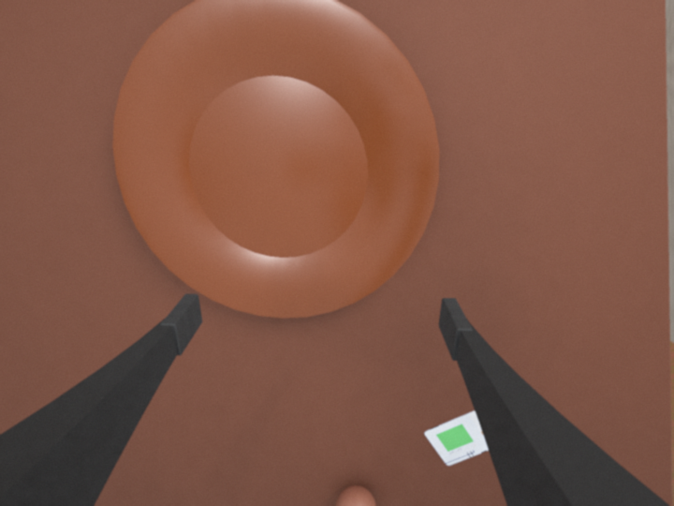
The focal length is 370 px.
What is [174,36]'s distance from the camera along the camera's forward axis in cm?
24.3

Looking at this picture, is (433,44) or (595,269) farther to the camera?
(595,269)

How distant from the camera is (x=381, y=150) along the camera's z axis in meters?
0.271

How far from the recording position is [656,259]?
0.987 feet

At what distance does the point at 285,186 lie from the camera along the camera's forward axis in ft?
0.943

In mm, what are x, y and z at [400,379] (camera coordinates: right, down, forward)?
(60, 121, 356)

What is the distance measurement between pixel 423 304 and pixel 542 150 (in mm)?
151

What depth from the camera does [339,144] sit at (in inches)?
10.80

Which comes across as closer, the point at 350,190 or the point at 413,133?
the point at 413,133

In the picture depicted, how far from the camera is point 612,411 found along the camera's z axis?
359mm

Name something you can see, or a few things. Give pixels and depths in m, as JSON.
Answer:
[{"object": "card", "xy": [458, 439], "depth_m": 0.379}, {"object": "plate", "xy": [276, 154], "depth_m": 0.279}]

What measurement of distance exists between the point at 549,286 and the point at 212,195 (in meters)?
0.286

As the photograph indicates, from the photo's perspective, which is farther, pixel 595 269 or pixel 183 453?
pixel 183 453

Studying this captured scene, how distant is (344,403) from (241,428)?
113 mm

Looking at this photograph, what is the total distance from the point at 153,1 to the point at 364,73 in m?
0.150

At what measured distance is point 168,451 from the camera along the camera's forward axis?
403 mm

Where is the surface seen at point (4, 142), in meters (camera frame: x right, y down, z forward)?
(-0.257, -0.085, 0.288)

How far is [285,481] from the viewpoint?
413 mm
